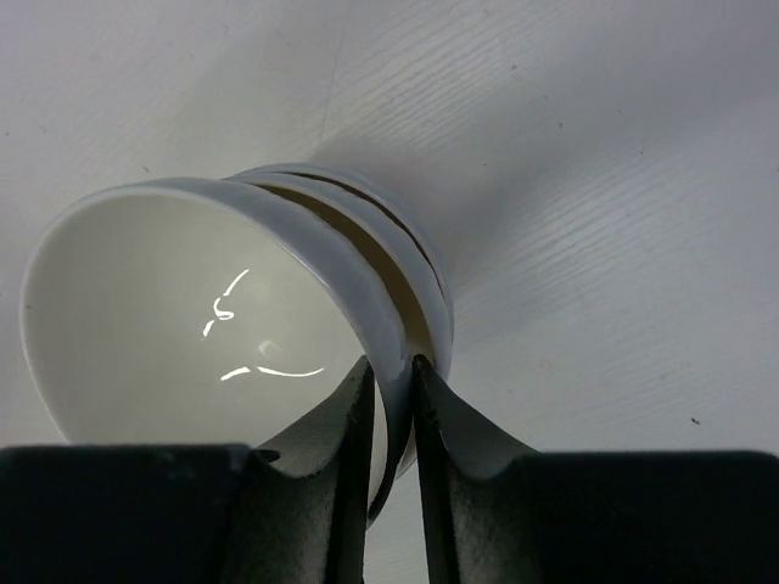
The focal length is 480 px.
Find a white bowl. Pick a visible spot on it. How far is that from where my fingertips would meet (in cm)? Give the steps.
Where the fingertips would meet: at (394, 357), depth ~ 14.9 cm
White bowl: at (196, 310), depth ~ 18.3 cm
Ahead = object depth - fingertip depth = 18.3 - 14.9 = 3.4 cm
Right of the fingertips ~ -7.7 cm
Down from the fingertips ~ -1.4 cm
Straight-line distance = sqrt(ahead**2 + right**2 + down**2) = sqrt(3.4**2 + (-7.7)**2 + (-1.4)**2) = 8.5 cm
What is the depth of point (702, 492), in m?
0.032
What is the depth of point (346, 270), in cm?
12.2
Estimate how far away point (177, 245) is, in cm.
16.7
